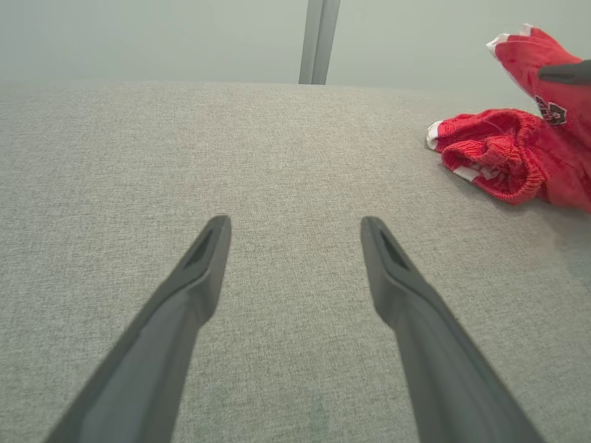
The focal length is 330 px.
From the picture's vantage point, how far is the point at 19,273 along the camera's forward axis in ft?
0.566

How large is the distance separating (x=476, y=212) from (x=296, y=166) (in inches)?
5.92

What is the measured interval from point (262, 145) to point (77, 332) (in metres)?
0.200

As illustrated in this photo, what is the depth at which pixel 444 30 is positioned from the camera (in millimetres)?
703

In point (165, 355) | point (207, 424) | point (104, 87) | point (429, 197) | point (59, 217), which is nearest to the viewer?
point (165, 355)

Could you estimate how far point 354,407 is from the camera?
15.8 centimetres

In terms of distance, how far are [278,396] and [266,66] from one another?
66.3cm

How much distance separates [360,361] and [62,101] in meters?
0.367

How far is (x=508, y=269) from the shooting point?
0.226m

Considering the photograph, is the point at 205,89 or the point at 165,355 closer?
the point at 165,355

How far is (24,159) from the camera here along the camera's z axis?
9.42 inches

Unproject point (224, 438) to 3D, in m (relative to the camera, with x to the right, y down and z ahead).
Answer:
(-0.031, 0.095, 0.142)

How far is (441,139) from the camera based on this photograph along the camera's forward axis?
0.315 metres

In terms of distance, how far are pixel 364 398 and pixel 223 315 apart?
0.082 m

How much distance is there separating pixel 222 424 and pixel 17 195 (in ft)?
0.662

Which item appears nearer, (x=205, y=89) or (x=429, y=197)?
(x=429, y=197)

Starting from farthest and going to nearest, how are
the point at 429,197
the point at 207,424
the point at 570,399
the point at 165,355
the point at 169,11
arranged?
the point at 169,11
the point at 429,197
the point at 570,399
the point at 207,424
the point at 165,355

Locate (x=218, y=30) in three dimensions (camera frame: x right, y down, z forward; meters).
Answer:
(-0.149, -0.373, 0.612)

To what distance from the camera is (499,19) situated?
0.714 metres

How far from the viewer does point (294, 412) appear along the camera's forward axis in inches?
6.01

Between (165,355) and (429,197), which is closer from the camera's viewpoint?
(165,355)

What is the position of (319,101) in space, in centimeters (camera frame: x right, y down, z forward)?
(3.0, -14.3, 38.5)

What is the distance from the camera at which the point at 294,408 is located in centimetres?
15.4
